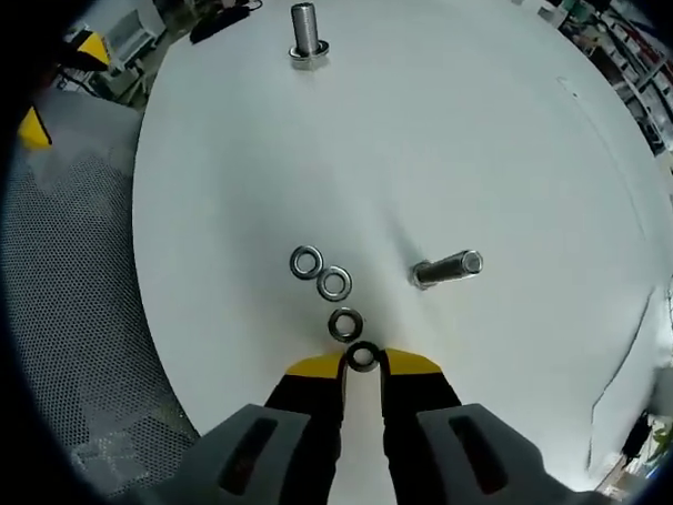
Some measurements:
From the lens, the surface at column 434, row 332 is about twelve centimetres away.
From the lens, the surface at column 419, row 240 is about thirteen centimetres away.
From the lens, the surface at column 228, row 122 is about sixteen centimetres away.
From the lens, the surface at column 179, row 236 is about fifteen centimetres away.
